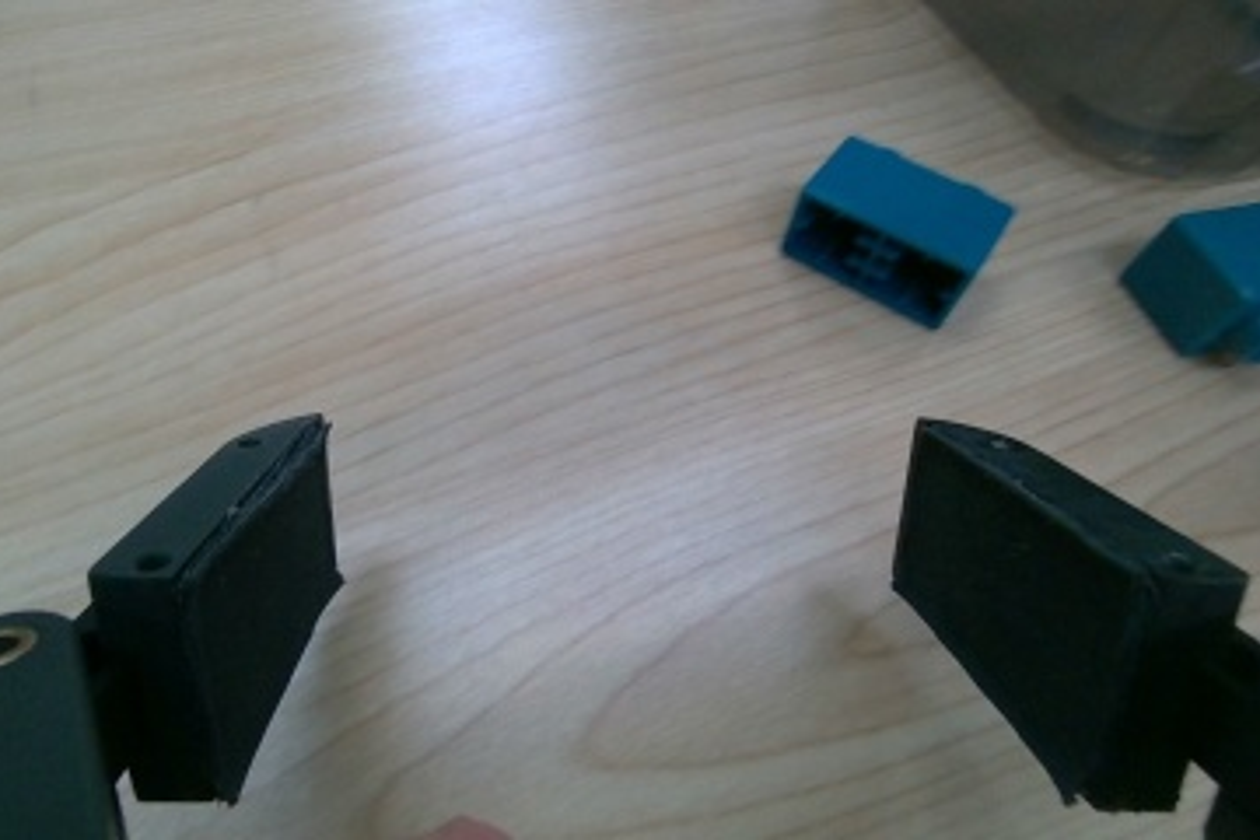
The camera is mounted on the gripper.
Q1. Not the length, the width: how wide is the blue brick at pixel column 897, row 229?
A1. Probably around 3.0 centimetres.

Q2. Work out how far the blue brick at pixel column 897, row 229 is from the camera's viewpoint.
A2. 12.5 centimetres, roughly.

